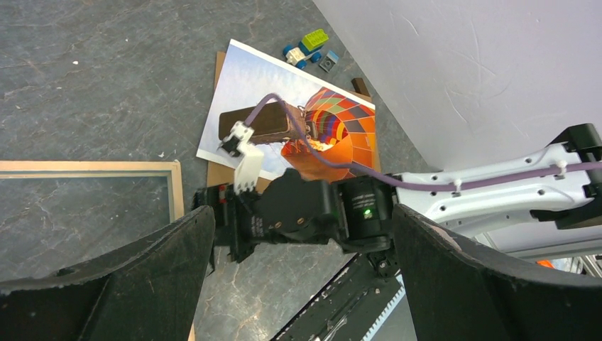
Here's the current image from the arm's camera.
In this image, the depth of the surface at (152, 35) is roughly 58.4 cm.
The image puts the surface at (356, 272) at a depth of 61.2 cm.
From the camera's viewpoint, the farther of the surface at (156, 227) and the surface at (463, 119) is the surface at (463, 119).
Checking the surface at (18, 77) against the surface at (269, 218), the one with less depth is the surface at (269, 218).
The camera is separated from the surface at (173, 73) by 57.6 cm.
